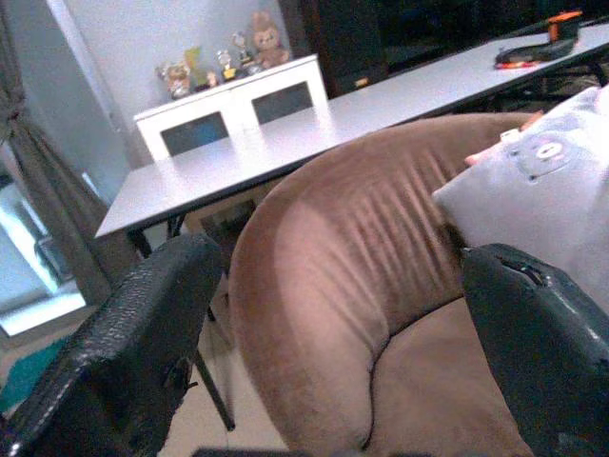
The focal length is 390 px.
If you measured straight from point column 521, row 219 to point column 271, row 203 with a ruler, what would you get?
1: 71.0 cm 2: 120.4 cm 3: 41.9 cm 4: 24.7 cm
3: 41.9 cm
depth check: point column 482, row 293 vs point column 411, row 368, which is farther
1: point column 482, row 293 2: point column 411, row 368
2: point column 411, row 368
Point column 234, row 141 — depth?
1: 62.2 cm 2: 89.2 cm 3: 183.3 cm 4: 127.9 cm
4: 127.9 cm
Tell me the distance from the viewpoint to point column 271, row 203.
1: 22.9 cm 2: 132.6 cm 3: 73.9 cm 4: 41.2 cm
3: 73.9 cm
How far is point column 47, row 168 from where the picture was taken?
1: 147.4 cm 2: 40.9 cm 3: 77.7 cm
1: 147.4 cm
Compare the depth of point column 404, row 229 and point column 521, row 219. Which is farther?
1: point column 521, row 219 2: point column 404, row 229
2: point column 404, row 229
How long would a straight line from point column 411, row 368 to point column 234, row 141 be?
1: 90.3 cm 2: 62.7 cm
1: 90.3 cm
